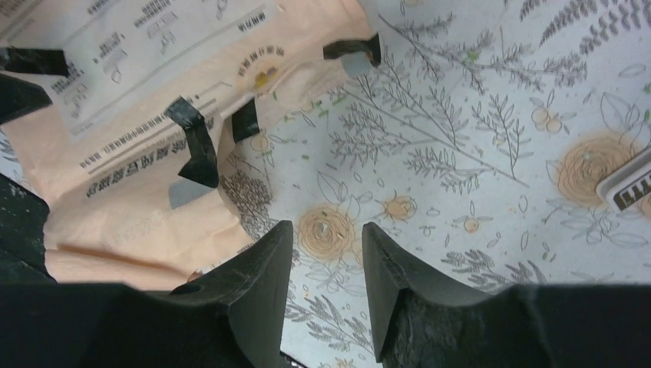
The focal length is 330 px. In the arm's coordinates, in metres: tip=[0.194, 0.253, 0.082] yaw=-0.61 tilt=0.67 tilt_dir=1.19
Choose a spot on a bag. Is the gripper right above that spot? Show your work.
Bag: pixel (143, 225)
Where the gripper would land: (349, 189)
Error right in the picture ≈ -0.131 m
Error up in the picture ≈ -0.020 m
Picture right, in the arm's axes = (cos(yaw), sin(yaw)) = (cos(-0.61), sin(-0.61)) = (0.820, -0.573)
Picture up, in the arm's axes = (-sin(yaw), cos(yaw)) = (0.573, 0.820)
Move = error right · picture right + error up · picture up = -0.131 · (0.820, -0.573) + (-0.020) · (0.573, 0.820) = (-0.119, 0.059) m
New position = tip + move = (0.194, 0.253) + (-0.119, 0.059) = (0.075, 0.312) m
Length of the move = √((-0.119)² + 0.059²) = 0.133 m
Lined up (within 0.02 m)? 0.133 ≥ 0.02, so no
